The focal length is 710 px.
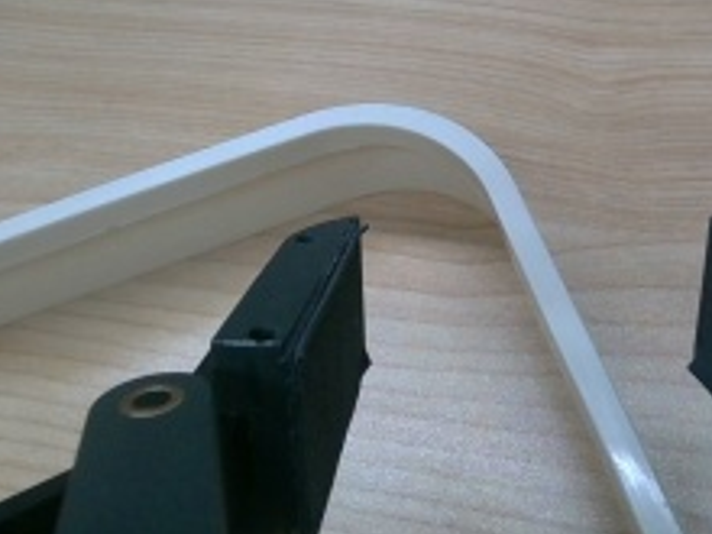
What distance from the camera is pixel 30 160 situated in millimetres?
228

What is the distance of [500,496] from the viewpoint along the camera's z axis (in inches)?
5.54

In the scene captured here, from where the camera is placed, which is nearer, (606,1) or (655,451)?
(655,451)

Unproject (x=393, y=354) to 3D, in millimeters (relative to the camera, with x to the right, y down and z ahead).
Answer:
(9, 20, 162)

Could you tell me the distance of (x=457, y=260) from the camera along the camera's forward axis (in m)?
0.17

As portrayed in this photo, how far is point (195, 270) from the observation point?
0.623 ft

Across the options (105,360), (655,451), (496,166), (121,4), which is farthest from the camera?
(121,4)

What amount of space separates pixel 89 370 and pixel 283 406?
0.406ft

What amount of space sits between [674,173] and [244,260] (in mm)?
111

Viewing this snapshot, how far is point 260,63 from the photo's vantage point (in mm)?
222

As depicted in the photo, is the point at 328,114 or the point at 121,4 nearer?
the point at 328,114

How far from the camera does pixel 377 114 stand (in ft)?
0.56

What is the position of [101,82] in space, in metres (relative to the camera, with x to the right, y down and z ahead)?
(-0.080, -0.060, 0.238)

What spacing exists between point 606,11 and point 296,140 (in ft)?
0.33

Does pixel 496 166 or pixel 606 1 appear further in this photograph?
pixel 606 1

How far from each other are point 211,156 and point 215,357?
113mm

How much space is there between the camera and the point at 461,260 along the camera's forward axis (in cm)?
16.9

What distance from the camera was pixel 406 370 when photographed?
16.0 centimetres

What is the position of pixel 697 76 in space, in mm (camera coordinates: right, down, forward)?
(92, -51, 175)

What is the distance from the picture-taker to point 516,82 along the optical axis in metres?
0.19

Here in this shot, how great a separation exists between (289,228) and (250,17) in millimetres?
87

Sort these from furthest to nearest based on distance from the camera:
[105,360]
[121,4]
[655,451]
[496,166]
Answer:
[121,4]
[105,360]
[496,166]
[655,451]

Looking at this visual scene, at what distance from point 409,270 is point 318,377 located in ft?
0.31
